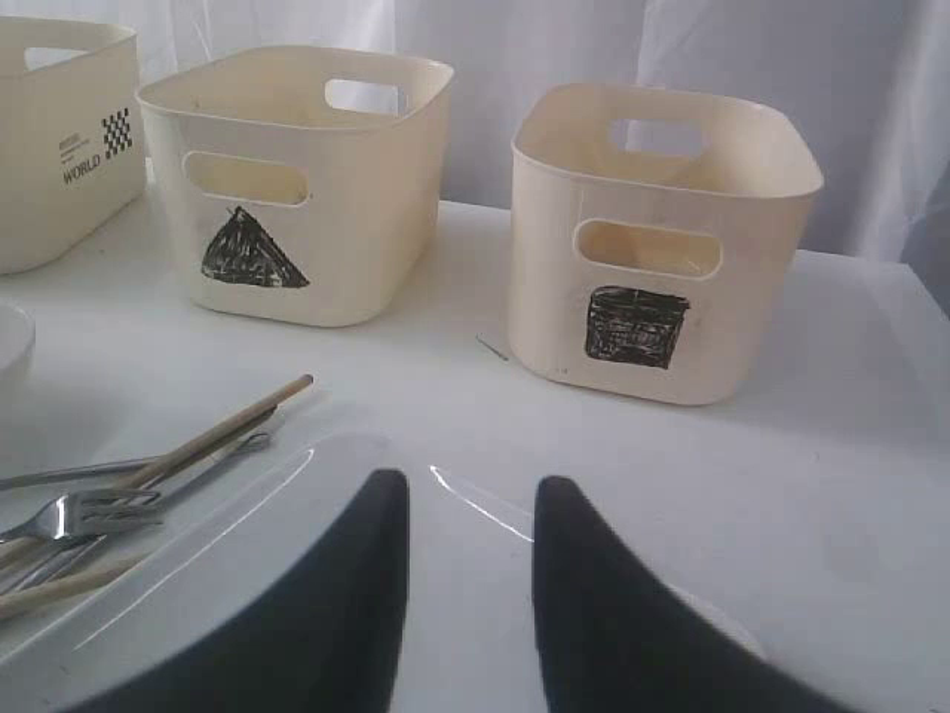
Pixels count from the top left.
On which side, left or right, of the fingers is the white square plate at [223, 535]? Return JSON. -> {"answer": "left"}
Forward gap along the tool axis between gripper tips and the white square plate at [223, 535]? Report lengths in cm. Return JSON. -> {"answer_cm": 17.5}
